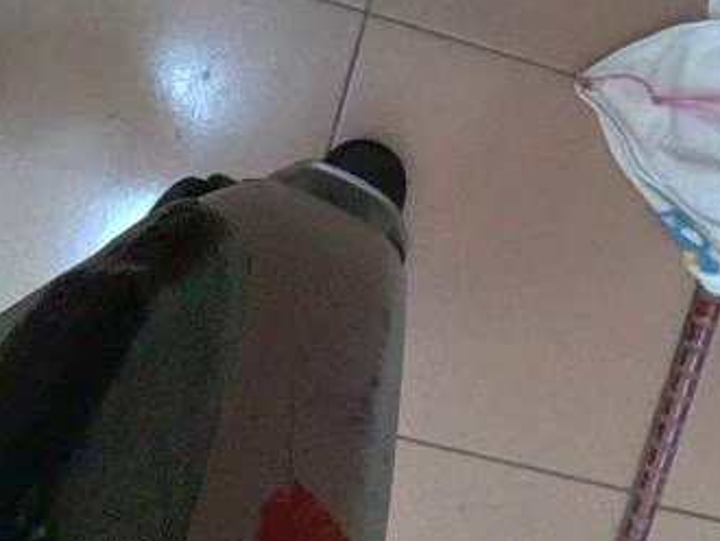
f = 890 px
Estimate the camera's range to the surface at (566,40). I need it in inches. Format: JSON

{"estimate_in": 23.6}

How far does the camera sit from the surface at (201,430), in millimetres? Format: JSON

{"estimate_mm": 97}

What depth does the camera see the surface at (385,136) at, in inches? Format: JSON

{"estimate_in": 24.3}

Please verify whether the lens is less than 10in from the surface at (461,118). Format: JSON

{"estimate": false}

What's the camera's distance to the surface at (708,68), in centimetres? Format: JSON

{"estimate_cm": 58.6}

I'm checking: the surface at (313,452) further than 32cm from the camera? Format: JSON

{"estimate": false}

